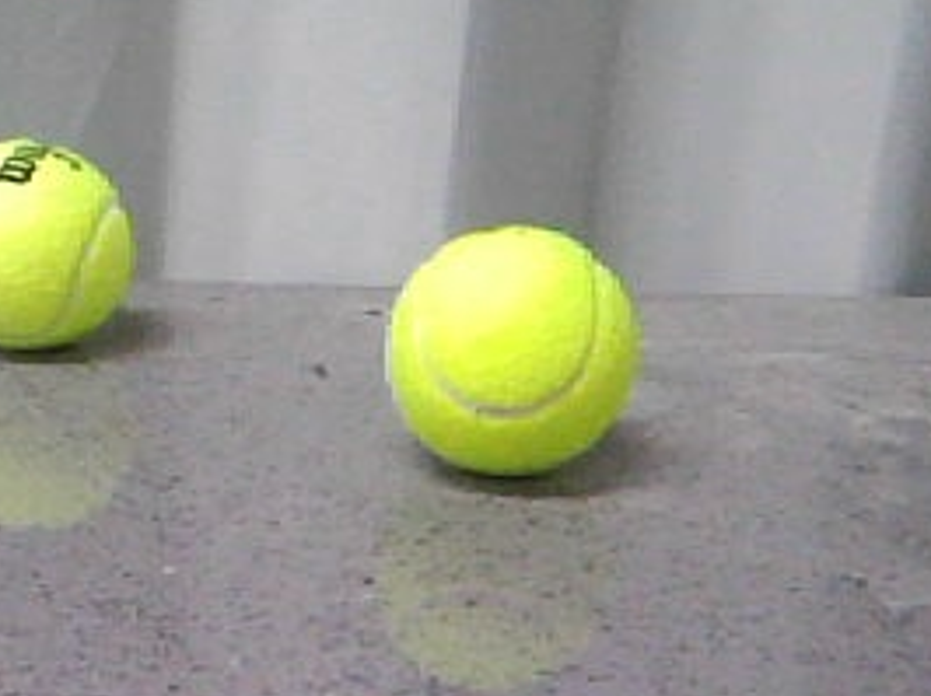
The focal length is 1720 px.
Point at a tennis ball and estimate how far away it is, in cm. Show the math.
Pixel: (512, 351)
Endpoints: (422, 439), (598, 264)
Span in the image = √((598 − 422)² + (439 − 264)²) = 248 px
Real span ≈ 6.4 cm
Depth = focal length × real span / span in the image = 1720 × 6.4 / 248 = 44.4 cm
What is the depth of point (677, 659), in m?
0.37
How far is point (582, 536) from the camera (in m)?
0.43
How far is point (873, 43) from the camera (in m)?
0.63
